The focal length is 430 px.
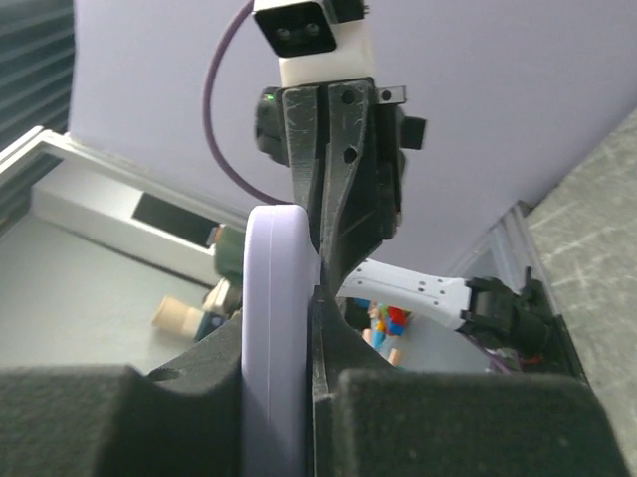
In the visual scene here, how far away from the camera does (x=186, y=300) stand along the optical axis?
3413 millimetres

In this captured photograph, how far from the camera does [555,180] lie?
80.6 cm

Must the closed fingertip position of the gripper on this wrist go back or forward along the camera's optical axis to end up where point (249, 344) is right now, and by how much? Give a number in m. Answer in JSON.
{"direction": "back", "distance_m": 0.064}

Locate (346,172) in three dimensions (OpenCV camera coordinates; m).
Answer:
(0.016, -0.037, 0.242)

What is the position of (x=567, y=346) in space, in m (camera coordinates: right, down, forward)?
(0.350, 0.152, 0.610)

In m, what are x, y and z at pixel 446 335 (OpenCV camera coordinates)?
(0.266, 0.202, 0.905)

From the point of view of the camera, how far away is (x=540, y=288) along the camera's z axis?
69.5 cm

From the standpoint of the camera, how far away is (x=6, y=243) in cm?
305.7

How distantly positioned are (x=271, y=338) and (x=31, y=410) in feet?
0.186

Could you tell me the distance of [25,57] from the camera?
254.2 centimetres

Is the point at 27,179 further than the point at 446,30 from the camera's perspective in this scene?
Yes

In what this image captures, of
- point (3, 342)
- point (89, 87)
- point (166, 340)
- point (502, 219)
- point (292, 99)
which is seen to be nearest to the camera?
point (292, 99)

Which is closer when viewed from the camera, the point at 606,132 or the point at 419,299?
the point at 419,299

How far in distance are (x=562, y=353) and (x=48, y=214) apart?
12.034 ft

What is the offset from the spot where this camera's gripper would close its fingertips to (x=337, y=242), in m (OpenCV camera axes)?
(0.019, -0.016, 0.088)

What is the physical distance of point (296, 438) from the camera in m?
0.079

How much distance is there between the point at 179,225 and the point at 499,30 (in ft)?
2.572

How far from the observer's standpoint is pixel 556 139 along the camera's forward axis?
2.475 ft

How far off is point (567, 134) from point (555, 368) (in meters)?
0.400

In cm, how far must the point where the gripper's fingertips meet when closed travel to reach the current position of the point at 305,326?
5.9

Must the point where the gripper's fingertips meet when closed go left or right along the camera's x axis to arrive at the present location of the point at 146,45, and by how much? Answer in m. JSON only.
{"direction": "left", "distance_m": 0.287}

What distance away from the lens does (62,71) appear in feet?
9.615

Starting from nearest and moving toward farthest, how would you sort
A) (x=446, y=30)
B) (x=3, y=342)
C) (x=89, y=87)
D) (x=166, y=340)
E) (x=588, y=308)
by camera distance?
(x=588, y=308), (x=446, y=30), (x=89, y=87), (x=3, y=342), (x=166, y=340)

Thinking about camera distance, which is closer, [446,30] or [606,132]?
[446,30]

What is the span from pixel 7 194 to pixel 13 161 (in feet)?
8.982

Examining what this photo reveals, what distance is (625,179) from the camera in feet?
2.086

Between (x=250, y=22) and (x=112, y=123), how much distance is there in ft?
1.158
